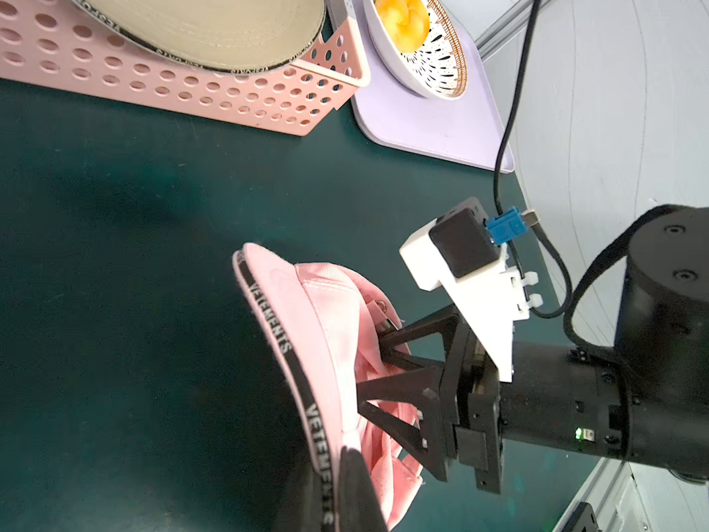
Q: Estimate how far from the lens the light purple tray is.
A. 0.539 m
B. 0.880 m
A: A
